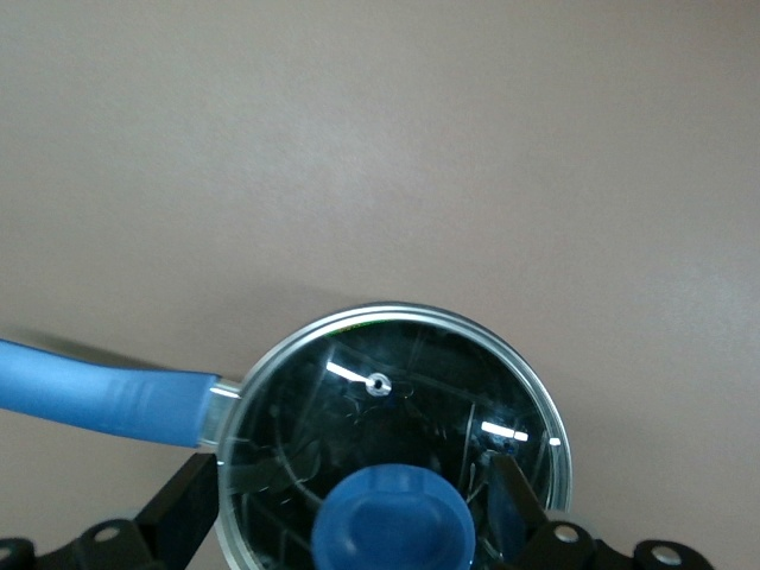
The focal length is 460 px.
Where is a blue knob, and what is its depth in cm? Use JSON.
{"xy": [392, 527], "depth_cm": 15.6}
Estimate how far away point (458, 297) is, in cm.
30.0
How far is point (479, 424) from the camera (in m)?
0.204
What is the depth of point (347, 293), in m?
0.299
